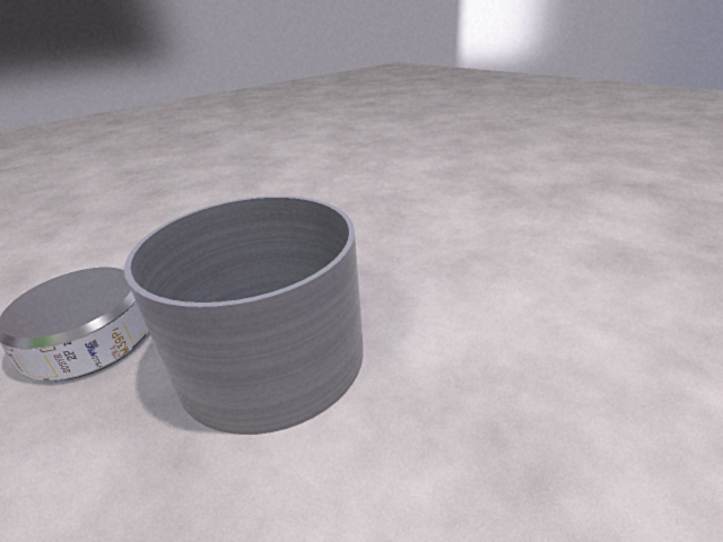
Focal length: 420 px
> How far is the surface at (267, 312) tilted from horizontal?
Approximately 90°.
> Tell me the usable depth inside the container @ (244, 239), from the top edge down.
Approximately 3.1 inches.
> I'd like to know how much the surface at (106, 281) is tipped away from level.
Approximately 0°.
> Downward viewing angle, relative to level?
Approximately 33°.
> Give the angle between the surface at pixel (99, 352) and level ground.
Approximately 90°.
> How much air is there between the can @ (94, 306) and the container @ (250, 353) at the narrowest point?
Approximately 1.3 inches.
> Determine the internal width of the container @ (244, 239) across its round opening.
Approximately 4.4 inches.
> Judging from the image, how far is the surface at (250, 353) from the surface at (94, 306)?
Approximately 5.6 inches.
